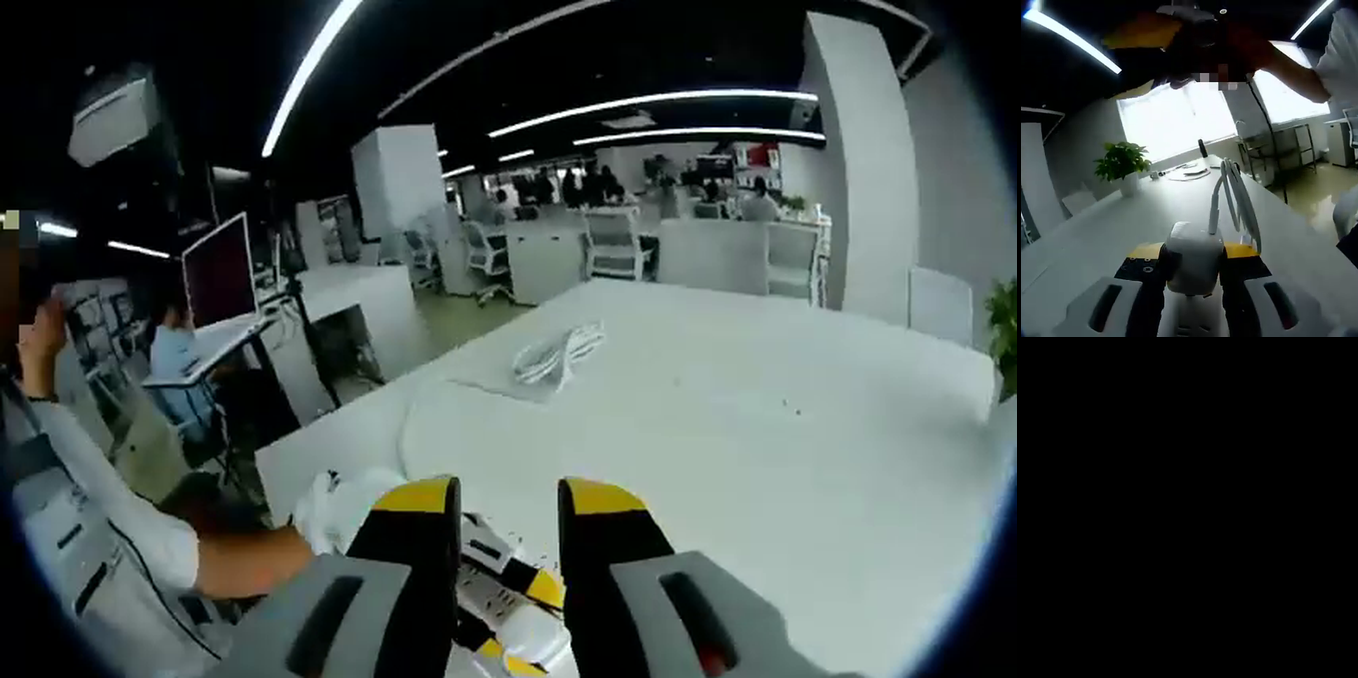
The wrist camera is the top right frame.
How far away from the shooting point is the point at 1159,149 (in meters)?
2.428

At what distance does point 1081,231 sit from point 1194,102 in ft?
7.695

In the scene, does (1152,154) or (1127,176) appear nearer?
(1127,176)

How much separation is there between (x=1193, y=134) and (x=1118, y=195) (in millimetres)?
1644

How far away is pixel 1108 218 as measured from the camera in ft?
1.643

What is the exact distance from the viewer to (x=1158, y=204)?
485 millimetres

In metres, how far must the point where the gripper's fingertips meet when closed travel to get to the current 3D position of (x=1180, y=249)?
0.038

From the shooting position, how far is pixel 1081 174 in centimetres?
238.0

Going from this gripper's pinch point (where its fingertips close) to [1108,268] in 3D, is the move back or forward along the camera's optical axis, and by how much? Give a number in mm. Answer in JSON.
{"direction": "forward", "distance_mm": 67}

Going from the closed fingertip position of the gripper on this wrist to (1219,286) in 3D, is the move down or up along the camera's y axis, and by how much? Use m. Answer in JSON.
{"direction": "down", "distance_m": 0.067}

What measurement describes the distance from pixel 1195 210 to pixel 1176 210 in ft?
0.211

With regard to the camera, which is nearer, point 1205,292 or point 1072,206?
point 1205,292

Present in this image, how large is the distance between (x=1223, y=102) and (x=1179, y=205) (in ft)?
7.410

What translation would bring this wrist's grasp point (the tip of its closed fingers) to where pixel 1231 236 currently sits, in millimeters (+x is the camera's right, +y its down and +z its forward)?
(65, 46, 77)

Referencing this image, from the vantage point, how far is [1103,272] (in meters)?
0.180

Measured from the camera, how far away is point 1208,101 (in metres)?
2.268

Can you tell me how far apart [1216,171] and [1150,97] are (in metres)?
2.224

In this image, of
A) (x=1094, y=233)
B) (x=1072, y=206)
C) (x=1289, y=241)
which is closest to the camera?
(x=1289, y=241)

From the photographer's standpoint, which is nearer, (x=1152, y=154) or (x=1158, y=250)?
(x=1158, y=250)

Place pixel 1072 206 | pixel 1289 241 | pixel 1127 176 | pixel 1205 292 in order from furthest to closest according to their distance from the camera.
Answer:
pixel 1072 206, pixel 1127 176, pixel 1289 241, pixel 1205 292

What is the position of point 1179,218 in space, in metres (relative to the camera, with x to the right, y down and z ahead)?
(-0.023, 0.115, 0.327)

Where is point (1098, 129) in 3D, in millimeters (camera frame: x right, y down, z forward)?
(-1718, -767, 2364)

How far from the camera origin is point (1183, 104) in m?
2.310

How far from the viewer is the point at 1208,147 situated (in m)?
2.243

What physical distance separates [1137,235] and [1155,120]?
7.636 feet

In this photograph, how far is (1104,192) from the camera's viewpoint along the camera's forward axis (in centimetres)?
243.2

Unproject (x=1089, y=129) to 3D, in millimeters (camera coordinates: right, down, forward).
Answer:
(-1951, -795, 2352)
